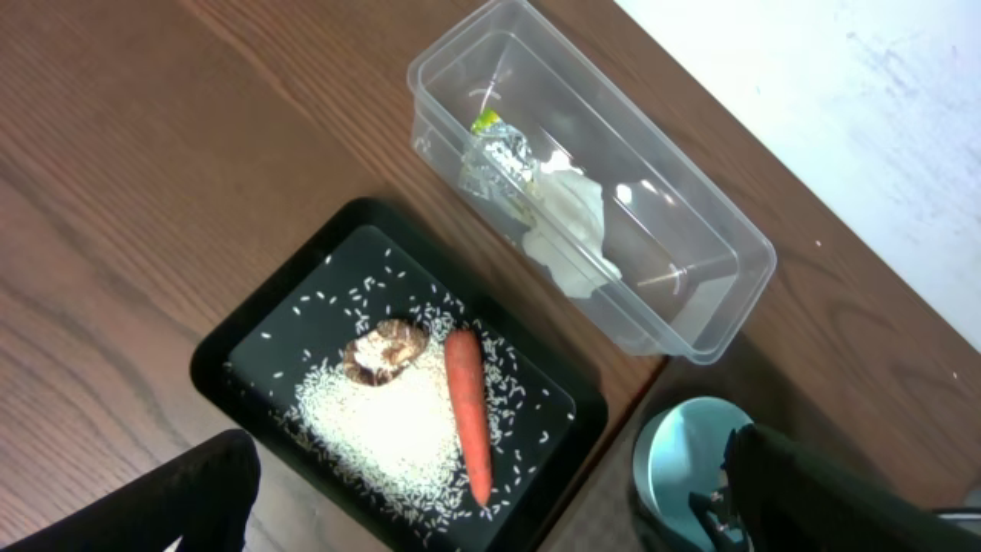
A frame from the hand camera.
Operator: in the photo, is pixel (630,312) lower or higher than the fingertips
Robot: Pixel (630,312) is higher in the photo.
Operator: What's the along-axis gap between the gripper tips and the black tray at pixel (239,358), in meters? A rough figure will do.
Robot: The axial distance from the jaws to the black tray at pixel (239,358) is 0.23 m.
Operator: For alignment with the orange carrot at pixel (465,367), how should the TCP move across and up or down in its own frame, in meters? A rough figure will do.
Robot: The sideways and vertical offset from the gripper's axis to the orange carrot at pixel (465,367) is 0.02 m left and 0.16 m down.
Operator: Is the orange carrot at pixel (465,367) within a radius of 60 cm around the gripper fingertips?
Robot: Yes.
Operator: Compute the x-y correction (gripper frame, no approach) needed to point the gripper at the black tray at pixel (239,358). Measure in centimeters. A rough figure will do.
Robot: Aligning the claw with the black tray at pixel (239,358) in the gripper's own frame takes 19 cm left and 15 cm down.
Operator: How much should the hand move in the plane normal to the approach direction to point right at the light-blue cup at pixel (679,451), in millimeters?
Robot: The in-plane displacement from the gripper axis to the light-blue cup at pixel (679,451) amounts to 166 mm right and 263 mm down.
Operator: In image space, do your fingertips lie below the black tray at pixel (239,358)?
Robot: Yes.
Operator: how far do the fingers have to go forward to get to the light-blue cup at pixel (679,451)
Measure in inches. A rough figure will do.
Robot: The along-axis distance from the fingertips to the light-blue cup at pixel (679,451) works out to 10 in.
